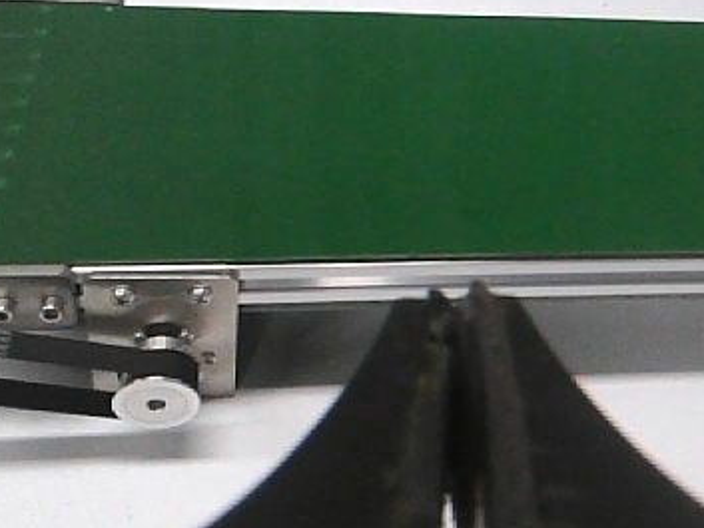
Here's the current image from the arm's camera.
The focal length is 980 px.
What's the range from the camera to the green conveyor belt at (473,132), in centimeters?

The depth is 39.5 centimeters.

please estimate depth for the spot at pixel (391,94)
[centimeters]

Roughly 40.8 centimeters.

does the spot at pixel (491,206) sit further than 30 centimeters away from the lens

Yes

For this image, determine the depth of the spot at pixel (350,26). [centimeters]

It's roughly 43.9 centimeters from the lens.

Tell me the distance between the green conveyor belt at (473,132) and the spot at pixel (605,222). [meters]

I get 0.067 meters.

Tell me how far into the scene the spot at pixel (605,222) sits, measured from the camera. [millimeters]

Close to 365 millimeters.

